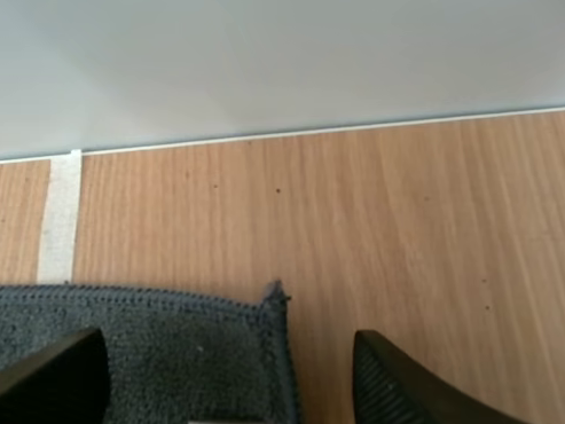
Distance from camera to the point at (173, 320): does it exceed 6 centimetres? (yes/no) Yes.
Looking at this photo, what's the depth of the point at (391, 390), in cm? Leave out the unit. 8.4
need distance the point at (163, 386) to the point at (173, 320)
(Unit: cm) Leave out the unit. 1.9
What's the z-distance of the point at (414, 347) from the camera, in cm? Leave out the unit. 11.6
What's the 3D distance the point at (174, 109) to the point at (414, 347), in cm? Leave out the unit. 9.6
